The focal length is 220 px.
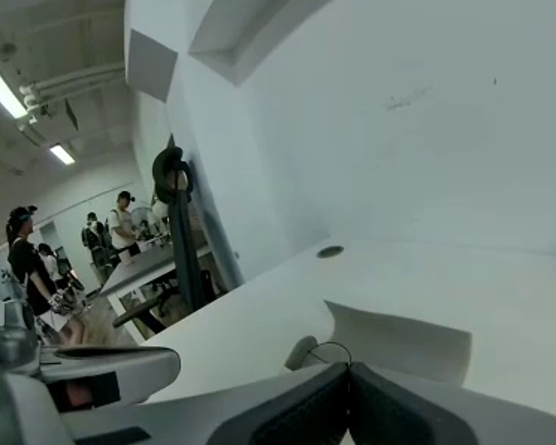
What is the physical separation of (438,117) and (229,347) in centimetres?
49.2

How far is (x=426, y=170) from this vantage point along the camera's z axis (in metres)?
0.351

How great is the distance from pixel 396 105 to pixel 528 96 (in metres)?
0.224

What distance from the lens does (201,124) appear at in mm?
766

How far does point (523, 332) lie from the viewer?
120 millimetres

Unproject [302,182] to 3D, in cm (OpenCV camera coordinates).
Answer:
(7.0, -11.8, 67.6)

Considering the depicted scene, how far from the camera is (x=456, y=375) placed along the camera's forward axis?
12.4cm

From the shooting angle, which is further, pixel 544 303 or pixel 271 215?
pixel 271 215

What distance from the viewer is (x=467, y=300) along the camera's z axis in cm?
20.2

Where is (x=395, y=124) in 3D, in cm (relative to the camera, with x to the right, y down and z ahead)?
(20.8, -19.5, 37.8)

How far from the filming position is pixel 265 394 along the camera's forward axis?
0.237 feet

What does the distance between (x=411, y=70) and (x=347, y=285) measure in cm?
39.7

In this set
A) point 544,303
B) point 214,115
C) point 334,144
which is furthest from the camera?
point 214,115

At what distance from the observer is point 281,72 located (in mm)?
597

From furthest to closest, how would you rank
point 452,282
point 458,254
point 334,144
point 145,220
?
1. point 145,220
2. point 334,144
3. point 458,254
4. point 452,282

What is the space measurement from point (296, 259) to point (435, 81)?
47.5cm

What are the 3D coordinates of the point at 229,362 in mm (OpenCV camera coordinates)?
(-73, 176, 270)

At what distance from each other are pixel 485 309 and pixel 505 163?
23.5 centimetres

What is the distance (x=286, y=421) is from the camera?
0.196 feet

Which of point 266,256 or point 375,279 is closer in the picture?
point 375,279

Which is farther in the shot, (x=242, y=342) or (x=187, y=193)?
(x=187, y=193)

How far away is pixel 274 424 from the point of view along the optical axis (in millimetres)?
57

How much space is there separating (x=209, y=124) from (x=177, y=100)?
0.220 metres
